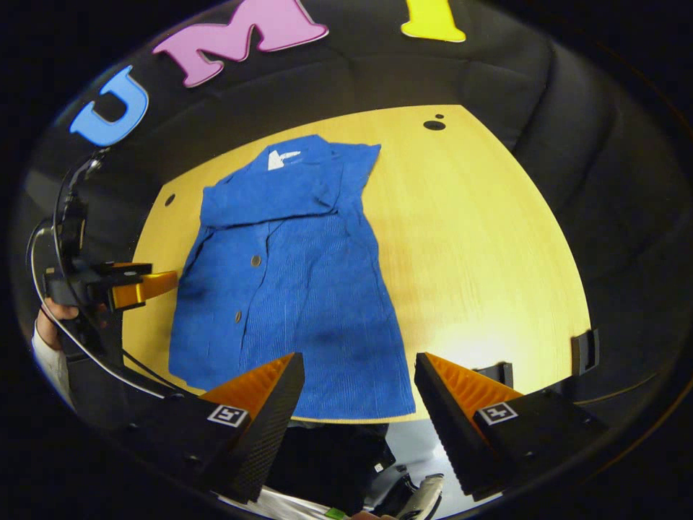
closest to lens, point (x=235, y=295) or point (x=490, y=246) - point (x=490, y=246)
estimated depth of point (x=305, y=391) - 26.6 centimetres
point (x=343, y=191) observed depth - 38.9 centimetres
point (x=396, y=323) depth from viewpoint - 28.5 centimetres
